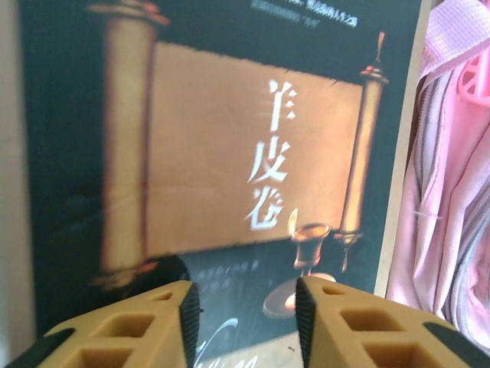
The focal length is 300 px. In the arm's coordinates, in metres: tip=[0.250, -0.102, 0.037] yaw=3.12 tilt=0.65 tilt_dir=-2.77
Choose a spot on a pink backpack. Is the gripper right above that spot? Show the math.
Pink backpack: at (439, 189)
Going straight down, the gripper lands at: (233, 282)
Error right in the image ≈ 0.119 m
Error up in the image ≈ 0.017 m
Image right, in the arm's axes = (cos(yaw), sin(yaw)) = (cos(3.12), sin(3.12)) = (-1.000, 0.022)
Image up, in the arm's axes = (-sin(yaw), cos(yaw)) = (-0.022, -1.000)
Move = error right × image right + error up × image up = 0.119 × (-1.000, 0.022) + 0.017 × (-0.022, -1.000) = (-0.119, -0.014) m
Target = tip + move = (0.250, -0.102) + (-0.119, -0.014) = (0.131, -0.116) m
Length of the move = √((-0.119)² + (-0.014)²) = 0.120 m
Lined up (within 0.02 m)? 0.120 ≥ 0.02, so no
